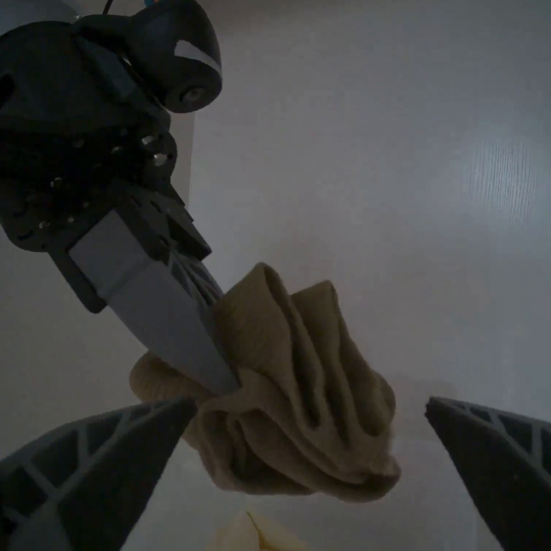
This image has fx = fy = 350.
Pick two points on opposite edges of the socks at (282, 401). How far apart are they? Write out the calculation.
Actual size ≈ 8.2 cm
Edges: (216, 318), (363, 502)
Apparent size = √((363 - 216)² + (502 - 318)²) = 236 px
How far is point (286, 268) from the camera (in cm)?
56.4
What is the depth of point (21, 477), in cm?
5.8
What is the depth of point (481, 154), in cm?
43.9
